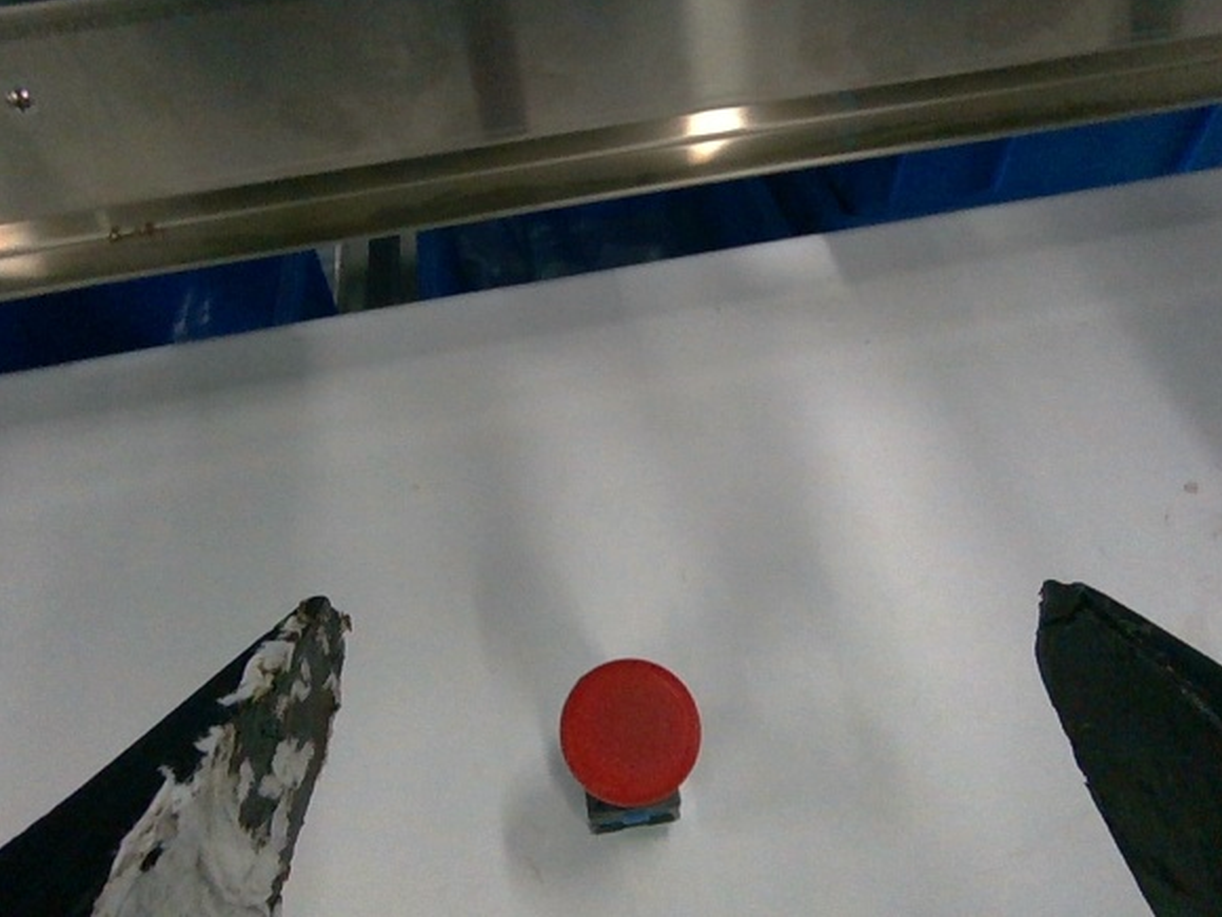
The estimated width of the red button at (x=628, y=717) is 4cm.
